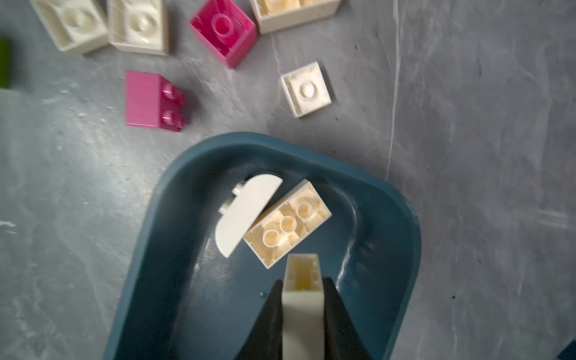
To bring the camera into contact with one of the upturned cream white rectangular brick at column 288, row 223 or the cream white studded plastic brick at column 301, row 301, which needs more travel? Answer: the upturned cream white rectangular brick
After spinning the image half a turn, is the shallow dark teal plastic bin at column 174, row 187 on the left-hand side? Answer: no
